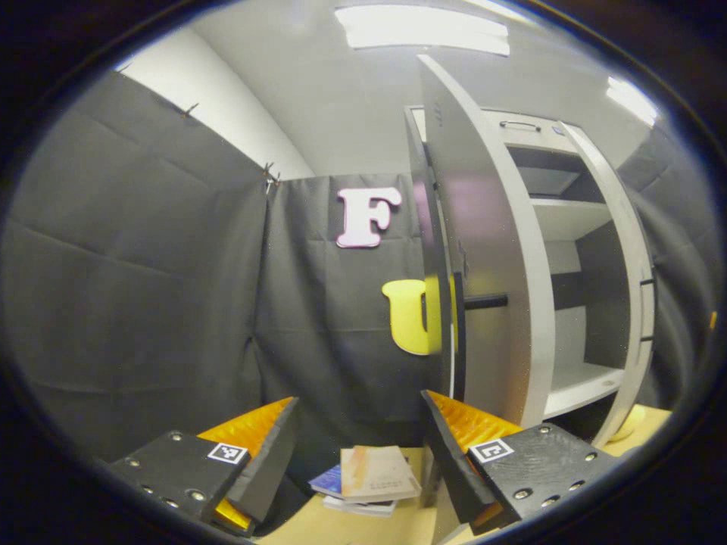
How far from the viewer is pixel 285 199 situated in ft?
3.659

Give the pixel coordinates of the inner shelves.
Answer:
(576, 382)

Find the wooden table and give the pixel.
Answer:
(314, 529)

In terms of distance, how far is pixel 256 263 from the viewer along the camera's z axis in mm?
979

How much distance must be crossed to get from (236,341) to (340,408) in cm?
49.1

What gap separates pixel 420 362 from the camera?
0.836m

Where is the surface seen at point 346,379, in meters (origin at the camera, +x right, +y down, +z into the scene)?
(-0.061, 0.459, 0.832)

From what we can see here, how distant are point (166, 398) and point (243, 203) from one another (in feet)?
3.050

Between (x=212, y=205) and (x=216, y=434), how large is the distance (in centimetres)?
94.5

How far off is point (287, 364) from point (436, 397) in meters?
0.845

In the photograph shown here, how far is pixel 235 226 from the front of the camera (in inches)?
34.88

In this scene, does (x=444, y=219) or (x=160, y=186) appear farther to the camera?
(x=160, y=186)

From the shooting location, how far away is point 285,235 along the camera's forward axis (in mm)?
1036

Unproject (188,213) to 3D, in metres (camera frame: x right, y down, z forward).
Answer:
(-0.603, -0.238, 0.659)

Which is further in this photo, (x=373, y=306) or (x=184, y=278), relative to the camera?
(x=373, y=306)

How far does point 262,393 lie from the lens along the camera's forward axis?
2.616 feet

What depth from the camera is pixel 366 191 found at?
1.116m

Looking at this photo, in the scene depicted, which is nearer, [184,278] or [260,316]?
[184,278]

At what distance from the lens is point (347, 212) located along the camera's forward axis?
107.6 centimetres
